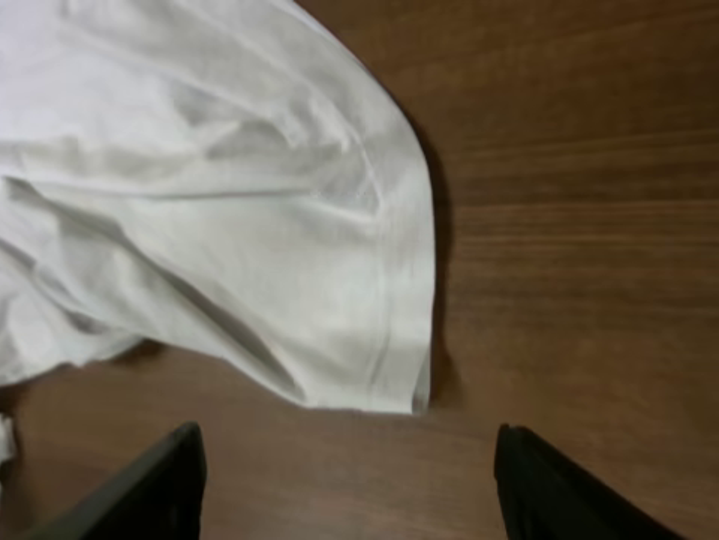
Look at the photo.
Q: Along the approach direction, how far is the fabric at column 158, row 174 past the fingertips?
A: 21.7 cm
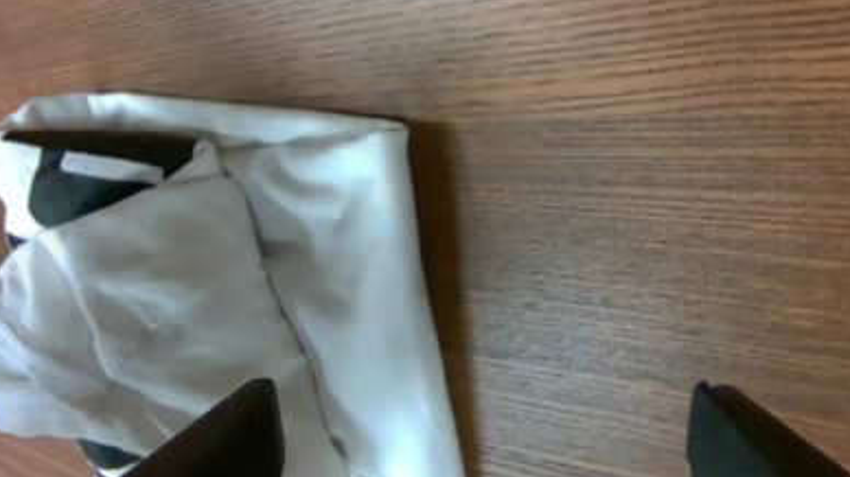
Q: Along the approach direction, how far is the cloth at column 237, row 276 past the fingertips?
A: 13.2 cm
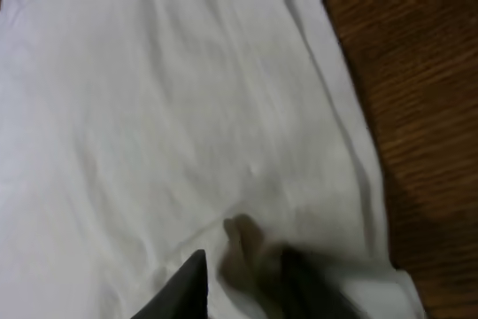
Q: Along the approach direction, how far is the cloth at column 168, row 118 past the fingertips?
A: 5.1 cm
